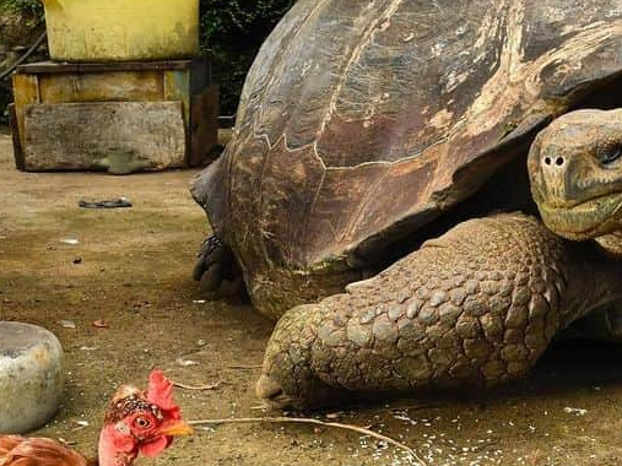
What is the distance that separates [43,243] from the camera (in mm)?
5454

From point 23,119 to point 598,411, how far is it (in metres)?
5.16

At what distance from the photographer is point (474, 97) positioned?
127 inches

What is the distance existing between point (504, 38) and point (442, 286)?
74 centimetres

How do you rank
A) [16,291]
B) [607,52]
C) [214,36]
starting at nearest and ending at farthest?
1. [607,52]
2. [16,291]
3. [214,36]

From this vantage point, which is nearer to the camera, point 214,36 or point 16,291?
point 16,291

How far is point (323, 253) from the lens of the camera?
3459 mm

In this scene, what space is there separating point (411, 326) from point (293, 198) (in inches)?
31.3

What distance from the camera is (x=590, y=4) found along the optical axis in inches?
129

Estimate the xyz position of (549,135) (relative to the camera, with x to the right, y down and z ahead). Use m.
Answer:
(0.55, -0.23, 2.89)

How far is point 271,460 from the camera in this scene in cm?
293

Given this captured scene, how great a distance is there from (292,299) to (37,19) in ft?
19.7

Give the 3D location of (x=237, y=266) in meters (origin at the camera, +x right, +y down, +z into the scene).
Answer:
(-0.27, 0.12, 4.54)

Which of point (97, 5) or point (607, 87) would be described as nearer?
point (607, 87)

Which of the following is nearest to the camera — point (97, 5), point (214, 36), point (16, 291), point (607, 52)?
point (607, 52)

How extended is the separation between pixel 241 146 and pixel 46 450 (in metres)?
2.12

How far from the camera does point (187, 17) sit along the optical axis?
7599mm

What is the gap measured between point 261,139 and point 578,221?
4.20 ft

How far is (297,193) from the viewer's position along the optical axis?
362 cm

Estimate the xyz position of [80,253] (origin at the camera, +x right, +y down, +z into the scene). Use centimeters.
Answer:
(-97, 9, 526)

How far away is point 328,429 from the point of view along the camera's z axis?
3.12m

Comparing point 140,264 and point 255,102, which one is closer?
point 255,102

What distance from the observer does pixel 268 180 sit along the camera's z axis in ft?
12.3
